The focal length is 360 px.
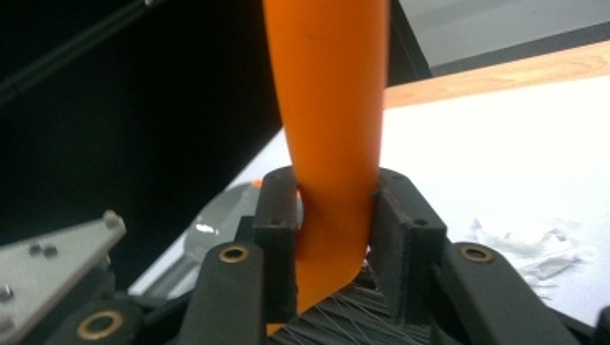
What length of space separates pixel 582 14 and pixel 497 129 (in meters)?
1.649

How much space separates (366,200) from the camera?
0.095 m

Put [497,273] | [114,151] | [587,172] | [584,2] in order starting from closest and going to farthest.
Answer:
[497,273] < [587,172] < [114,151] < [584,2]

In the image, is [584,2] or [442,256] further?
[584,2]

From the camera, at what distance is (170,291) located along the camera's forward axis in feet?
1.452

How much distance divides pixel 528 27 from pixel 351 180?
1942mm

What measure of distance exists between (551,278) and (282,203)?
0.200 metres

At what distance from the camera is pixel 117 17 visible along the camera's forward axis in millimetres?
801

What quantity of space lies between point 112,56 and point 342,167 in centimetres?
86.7

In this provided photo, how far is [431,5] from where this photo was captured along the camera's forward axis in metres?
1.737

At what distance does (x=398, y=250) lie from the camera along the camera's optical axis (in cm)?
7.8

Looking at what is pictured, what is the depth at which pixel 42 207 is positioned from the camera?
2.332 feet

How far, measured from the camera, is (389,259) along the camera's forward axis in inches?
3.32

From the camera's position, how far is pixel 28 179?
2.299ft

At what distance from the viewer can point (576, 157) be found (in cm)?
26.3

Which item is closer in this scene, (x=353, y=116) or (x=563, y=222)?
(x=353, y=116)

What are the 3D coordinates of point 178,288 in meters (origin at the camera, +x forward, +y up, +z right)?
(0.440, -0.143, -0.157)

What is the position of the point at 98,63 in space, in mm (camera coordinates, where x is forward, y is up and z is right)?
(775, 237, -451)

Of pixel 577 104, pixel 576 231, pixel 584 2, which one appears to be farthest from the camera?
pixel 584 2

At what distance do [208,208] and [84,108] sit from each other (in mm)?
440

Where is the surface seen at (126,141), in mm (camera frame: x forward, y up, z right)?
(805, 71, -405)

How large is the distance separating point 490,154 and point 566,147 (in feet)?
0.183
